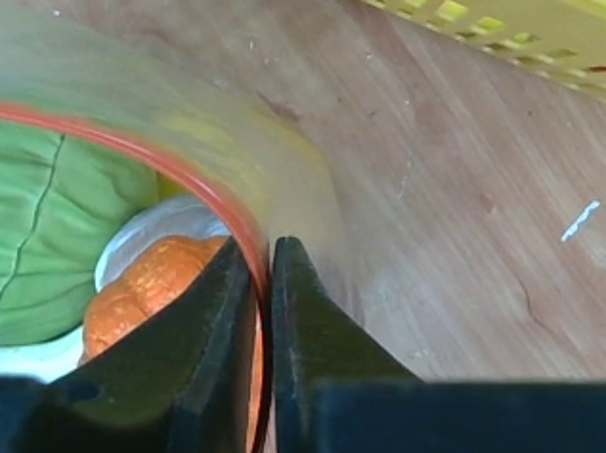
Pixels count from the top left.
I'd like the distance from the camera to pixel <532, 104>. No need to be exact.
37 cm
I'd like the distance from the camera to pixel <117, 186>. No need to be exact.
23 cm
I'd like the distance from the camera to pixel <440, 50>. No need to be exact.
37 cm
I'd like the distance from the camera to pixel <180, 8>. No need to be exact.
37 cm
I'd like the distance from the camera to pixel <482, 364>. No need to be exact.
38 cm
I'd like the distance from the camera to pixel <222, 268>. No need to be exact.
12 cm
